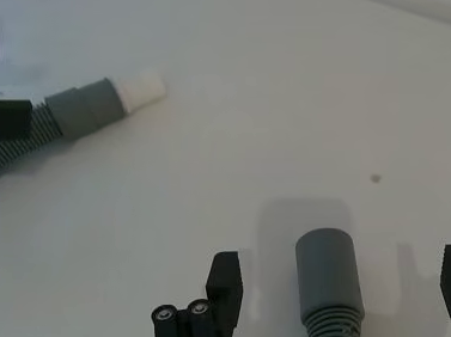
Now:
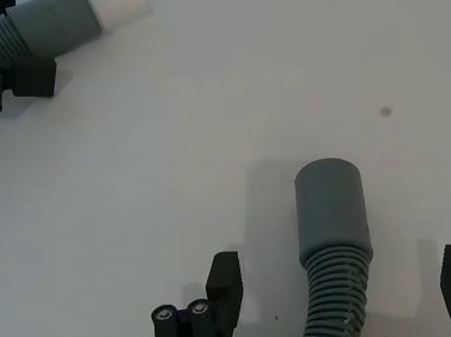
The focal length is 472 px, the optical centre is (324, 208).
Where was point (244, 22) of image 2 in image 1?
[248, 100]
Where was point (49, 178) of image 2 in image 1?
[80, 245]
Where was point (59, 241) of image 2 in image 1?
[89, 301]
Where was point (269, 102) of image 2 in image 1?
[271, 172]
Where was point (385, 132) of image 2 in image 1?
[373, 196]
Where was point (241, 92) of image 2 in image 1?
[246, 164]
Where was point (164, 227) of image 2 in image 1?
[181, 286]
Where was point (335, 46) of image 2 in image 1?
[328, 119]
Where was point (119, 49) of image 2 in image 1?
[139, 128]
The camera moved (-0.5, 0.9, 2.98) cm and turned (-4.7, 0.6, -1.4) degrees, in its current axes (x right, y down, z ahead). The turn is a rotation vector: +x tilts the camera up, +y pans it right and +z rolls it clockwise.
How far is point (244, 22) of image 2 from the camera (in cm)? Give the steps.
Same point in image 1: (248, 100)
Lens distortion: small
With the camera's turn undone = (248, 100) rotated by (4.7, -0.6, 1.4) degrees = (244, 56)
Parallax in y = 56 − 22 = 34 px
Pixels from centre = 56 − 208 = -152 px
Depth = (focal length × move down − pixels from centre × move ahead) / parallax = (472 × 0.9 − (-152) × 2.98) / 34 = (424.8 − (-452.96)) / 34 = 877.76 / 34 = 25.8 cm
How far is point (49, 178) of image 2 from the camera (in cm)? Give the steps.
Same point in image 1: (80, 245)
Lens distortion: small
With the camera's turn undone = (80, 245) rotated by (4.7, -0.6, 1.4) degrees = (74, 200)
Parallax in x = 74 − 49 = 25 px
Pixels from centre = 74 − 324 = -250 px
Depth = (focal length × move right − pixels from centre × move ahead) / parallax = (472 × (-0.5) − (-250) × 2.98) / 25 = (-236 − (-745)) / 25 = 509 / 25 = 20.4 cm
